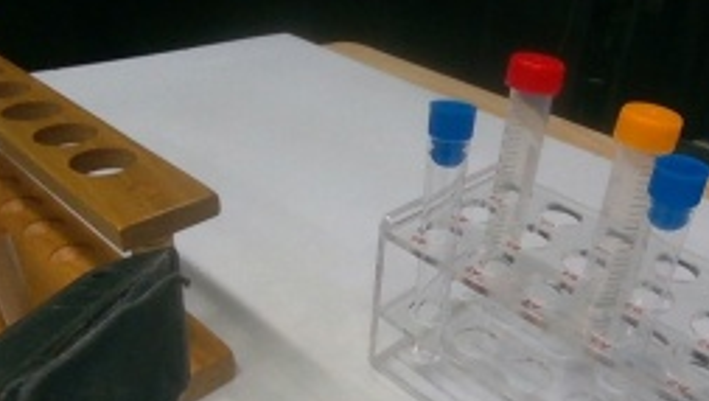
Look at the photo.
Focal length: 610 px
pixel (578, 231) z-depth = 0.229 m
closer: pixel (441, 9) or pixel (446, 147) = pixel (446, 147)
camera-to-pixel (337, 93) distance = 0.559 m
